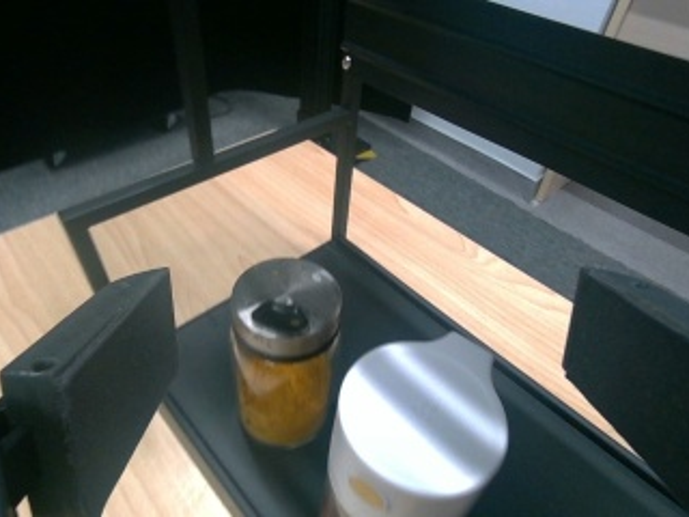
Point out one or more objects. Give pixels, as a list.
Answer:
- cap (414, 427)

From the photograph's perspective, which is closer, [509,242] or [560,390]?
[560,390]

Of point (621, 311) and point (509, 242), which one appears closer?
point (621, 311)

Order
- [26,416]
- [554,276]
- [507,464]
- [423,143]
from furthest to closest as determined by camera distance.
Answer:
[423,143] > [554,276] > [507,464] > [26,416]

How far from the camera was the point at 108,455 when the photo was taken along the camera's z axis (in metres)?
0.071

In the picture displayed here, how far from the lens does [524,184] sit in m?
1.685

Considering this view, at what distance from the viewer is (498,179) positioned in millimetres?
1715

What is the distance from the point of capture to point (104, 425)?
2.74 inches

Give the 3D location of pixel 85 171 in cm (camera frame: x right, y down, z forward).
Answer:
(-87.2, -29.3, 154.3)

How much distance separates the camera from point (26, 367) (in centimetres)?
6.0

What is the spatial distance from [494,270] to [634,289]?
0.400 meters

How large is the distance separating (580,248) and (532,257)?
174mm

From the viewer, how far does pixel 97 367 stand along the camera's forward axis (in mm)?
67

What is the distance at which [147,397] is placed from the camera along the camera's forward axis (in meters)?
0.084

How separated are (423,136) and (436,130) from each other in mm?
58

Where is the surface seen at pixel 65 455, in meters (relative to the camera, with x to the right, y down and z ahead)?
(-0.037, 0.026, 0.061)

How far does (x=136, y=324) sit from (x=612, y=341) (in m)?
0.085

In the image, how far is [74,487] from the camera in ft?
0.206
